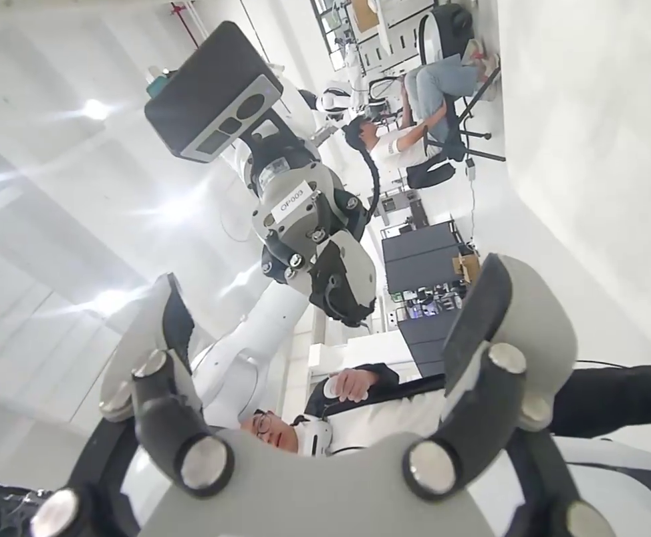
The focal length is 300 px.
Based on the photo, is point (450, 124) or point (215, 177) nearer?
point (450, 124)

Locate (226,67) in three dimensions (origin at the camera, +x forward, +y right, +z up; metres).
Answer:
(0.128, -0.045, 0.091)

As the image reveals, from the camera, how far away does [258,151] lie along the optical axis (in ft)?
0.735

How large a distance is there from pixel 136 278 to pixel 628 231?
5.010 m

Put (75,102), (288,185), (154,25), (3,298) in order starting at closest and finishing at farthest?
(288,185) < (3,298) < (75,102) < (154,25)

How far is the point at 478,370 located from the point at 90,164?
200.35 inches

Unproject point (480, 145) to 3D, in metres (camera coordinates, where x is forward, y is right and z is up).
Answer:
(2.667, 1.414, 1.134)

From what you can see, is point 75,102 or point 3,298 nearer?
point 3,298

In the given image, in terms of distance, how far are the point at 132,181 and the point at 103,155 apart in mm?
447

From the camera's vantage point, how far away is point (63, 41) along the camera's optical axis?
12.075 ft

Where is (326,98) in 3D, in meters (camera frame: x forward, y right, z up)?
(2.773, 0.006, 1.650)

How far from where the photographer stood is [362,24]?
2.422 metres

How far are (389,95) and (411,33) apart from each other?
0.636 metres

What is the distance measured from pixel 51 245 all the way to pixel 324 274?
15.771ft

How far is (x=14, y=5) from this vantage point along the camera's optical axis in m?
3.313

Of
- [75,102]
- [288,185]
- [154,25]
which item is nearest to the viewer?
[288,185]

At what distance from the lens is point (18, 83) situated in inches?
131.30

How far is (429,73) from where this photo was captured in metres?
1.986

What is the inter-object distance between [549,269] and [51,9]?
6.279m

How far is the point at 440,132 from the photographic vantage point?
6.780 ft

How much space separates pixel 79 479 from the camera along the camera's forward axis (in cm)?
6.9

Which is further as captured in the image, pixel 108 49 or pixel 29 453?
pixel 108 49

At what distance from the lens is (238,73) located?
128 millimetres
